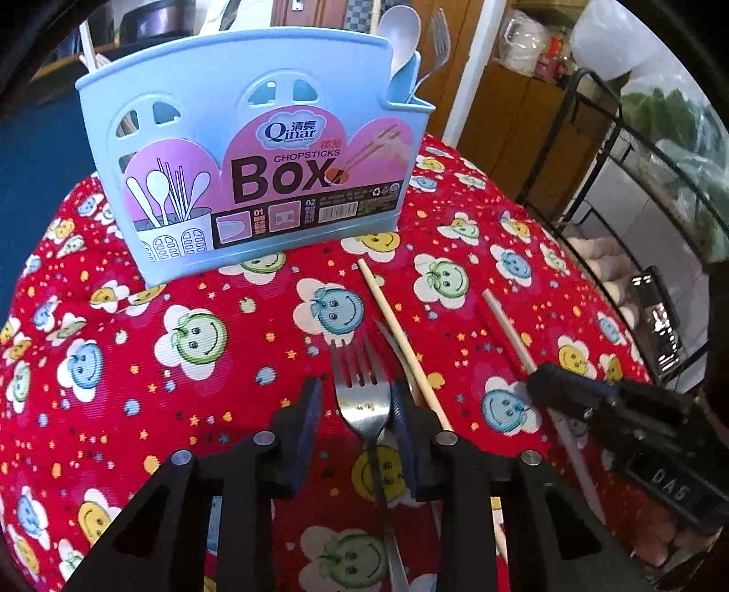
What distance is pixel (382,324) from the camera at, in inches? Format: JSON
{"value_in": 6}
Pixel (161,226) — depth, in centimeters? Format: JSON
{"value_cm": 11}
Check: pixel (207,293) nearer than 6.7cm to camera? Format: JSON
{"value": false}
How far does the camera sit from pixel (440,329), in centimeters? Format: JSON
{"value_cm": 16}
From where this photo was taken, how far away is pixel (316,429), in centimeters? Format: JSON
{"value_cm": 10}
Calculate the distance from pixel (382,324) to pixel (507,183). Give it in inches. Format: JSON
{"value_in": 37}
